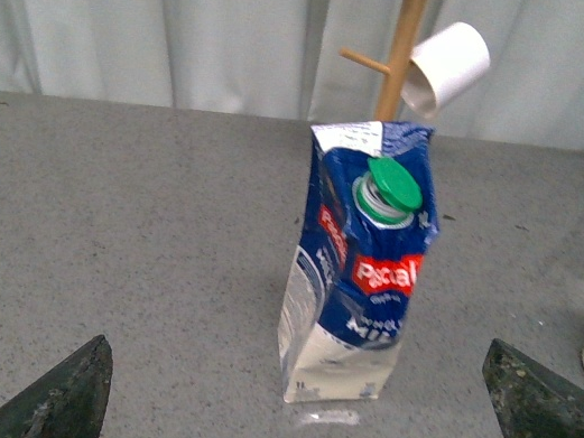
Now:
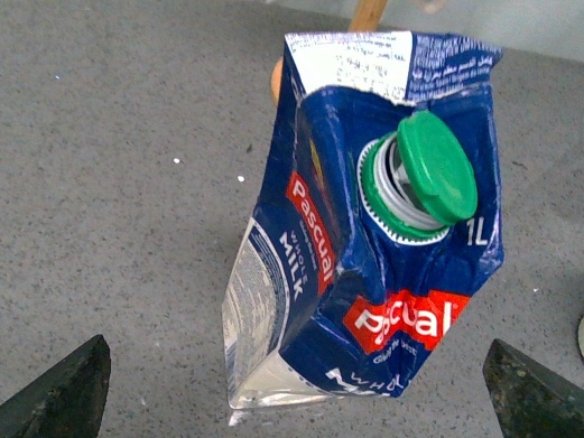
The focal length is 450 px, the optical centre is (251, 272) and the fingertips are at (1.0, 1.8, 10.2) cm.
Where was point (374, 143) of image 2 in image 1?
[361, 176]
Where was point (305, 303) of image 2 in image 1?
[332, 285]
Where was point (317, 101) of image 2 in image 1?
[329, 155]
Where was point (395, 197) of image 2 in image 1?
[373, 200]
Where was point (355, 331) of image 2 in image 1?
[358, 281]
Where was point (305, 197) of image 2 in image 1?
[330, 220]
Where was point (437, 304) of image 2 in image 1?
[406, 263]
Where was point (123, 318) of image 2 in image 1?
[203, 337]
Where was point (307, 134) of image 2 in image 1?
[325, 175]
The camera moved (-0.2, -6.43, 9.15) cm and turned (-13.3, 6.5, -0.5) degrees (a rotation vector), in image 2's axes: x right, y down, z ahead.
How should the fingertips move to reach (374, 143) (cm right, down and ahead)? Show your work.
Same point in image 1: (361, 176)
Lens distortion: small
With the camera's turn undone = (361, 176) rotated by (13.3, -6.5, 0.5) degrees = (316, 63)
Parallax in y = 63 - 143 = -80 px
Pixels from centre = 63 - 272 = -209 px
Depth = (focal length × move down - pixels from centre × move ahead) / parallax = (450 × (-6.43) - (-209) × 9.15) / (-80) = (-2893.5 - (-1912.35)) / (-80) = -981.15 / (-80) = 12.3 cm
Right of the camera = (x - centre x) × depth / focal length = (374 - 251) × 12.3 / 450 = 3.4 cm
Down from the camera = (y - centre y) × depth / focal length = (143 - 272) × 12.3 / 450 = -3.5 cm
From the fingertips = (right, down, depth) - fingertips = (3.4, -3.5, 12.3) - (1.0, 1.8, 10.2) = (2.4, -5.3, 2.1) cm
Would closing now pinch that exact spot? no
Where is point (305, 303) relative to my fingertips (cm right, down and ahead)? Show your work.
Same point in image 1: (332, 285)
Lens distortion: small
With the camera's turn undone = (332, 285) rotated by (13.3, -6.5, 0.5) degrees = (281, 180)
Parallax in y = 180 - 303 = -123 px
Pixels from centre = 180 - 272 = -92 px
Depth = (focal length × move down - pixels from centre × move ahead) / parallax = (450 × (-6.43) - (-92) × 9.15) / (-123) = (-2893.5 - (-841.8)) / (-123) = -2051.7 / (-123) = 16.7 cm
Right of the camera = (x - centre x) × depth / focal length = (305 - 251) × 16.7 / 450 = 2.0 cm
Down from the camera = (y - centre y) × depth / focal length = (303 - 272) × 16.7 / 450 = 1.2 cm
From the fingertips = (right, down, depth) - fingertips = (2.0, 1.2, 16.7) - (1.0, 1.8, 10.2) = (1.0, -0.6, 6.5) cm
Would closing now pinch that exact spot? no
